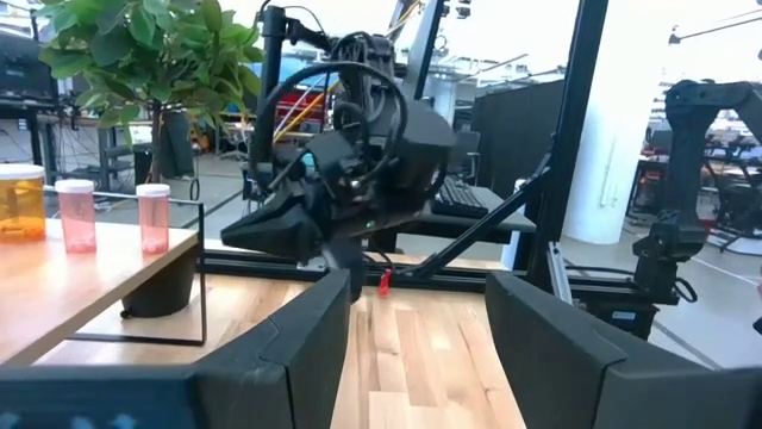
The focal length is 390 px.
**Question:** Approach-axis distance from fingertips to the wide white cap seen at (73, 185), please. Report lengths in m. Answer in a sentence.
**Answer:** Ignoring sideways offset, the wide white cap seen at (73, 185) is ahead of the fingertips along the gripper's pointing direction by 0.224 m.

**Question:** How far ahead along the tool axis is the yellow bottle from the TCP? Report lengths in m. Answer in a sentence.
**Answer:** The forward distance from the fingertips along the tool axis to the yellow bottle is 0.235 m.

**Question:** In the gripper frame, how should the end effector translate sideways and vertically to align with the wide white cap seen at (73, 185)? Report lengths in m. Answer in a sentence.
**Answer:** The sideways and vertical offset from the gripper's axis to the wide white cap seen at (73, 185) is 0.282 m left and 0.031 m down.

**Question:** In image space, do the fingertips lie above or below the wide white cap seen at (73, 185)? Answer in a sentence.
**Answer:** In the image, the fingertips are below the wide white cap seen at (73, 185).

